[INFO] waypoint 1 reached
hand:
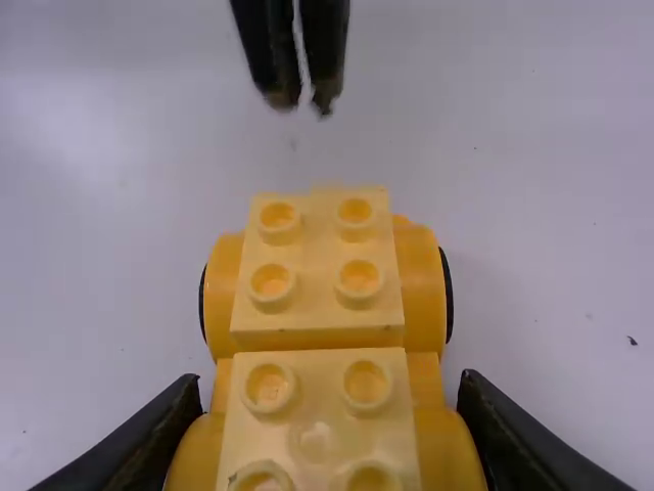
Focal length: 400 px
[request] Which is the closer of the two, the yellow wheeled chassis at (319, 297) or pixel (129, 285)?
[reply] It looks like the yellow wheeled chassis at (319, 297) is nearer.
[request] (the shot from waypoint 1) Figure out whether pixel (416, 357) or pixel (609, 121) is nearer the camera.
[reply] Pixel (416, 357) is nearer the lens.
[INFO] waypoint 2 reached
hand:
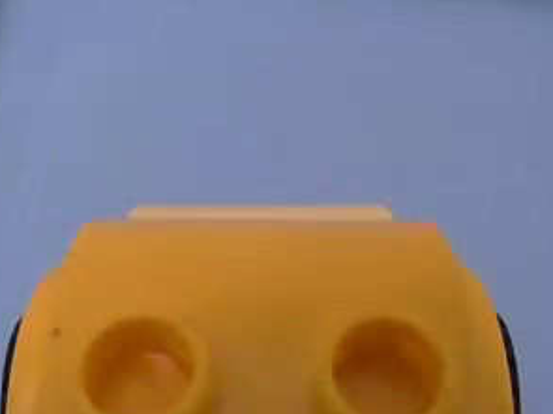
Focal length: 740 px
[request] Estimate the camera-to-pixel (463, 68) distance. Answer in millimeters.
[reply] 235 mm, roughly.
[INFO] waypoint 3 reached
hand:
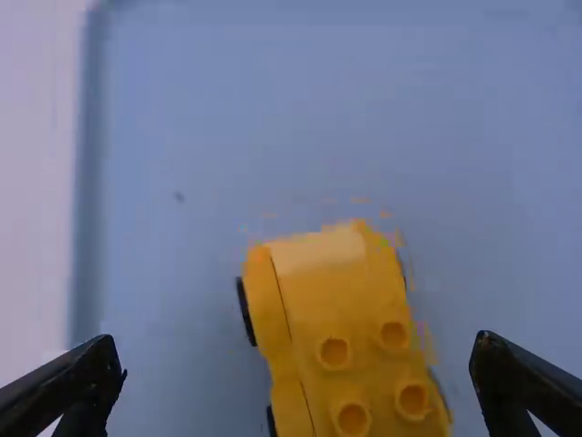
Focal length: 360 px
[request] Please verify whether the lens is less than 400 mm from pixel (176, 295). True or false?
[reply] True
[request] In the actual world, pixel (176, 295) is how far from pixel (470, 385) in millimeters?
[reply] They're about 140 mm apart.
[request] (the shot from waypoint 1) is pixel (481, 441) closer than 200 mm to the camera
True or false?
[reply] True
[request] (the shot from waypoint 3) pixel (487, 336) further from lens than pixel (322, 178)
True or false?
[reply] False
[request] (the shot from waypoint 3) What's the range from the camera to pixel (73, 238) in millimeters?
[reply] Somewhere near 169 mm.
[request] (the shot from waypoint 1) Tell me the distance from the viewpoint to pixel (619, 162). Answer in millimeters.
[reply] I'd estimate 147 mm.
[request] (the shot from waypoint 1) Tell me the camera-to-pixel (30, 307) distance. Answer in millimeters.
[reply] 131 mm.
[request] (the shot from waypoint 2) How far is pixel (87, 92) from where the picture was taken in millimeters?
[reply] Somewhere near 209 mm.
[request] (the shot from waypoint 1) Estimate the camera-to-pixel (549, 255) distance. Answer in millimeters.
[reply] 126 mm.
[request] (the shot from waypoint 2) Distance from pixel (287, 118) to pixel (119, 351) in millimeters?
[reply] Straight line: 150 mm.
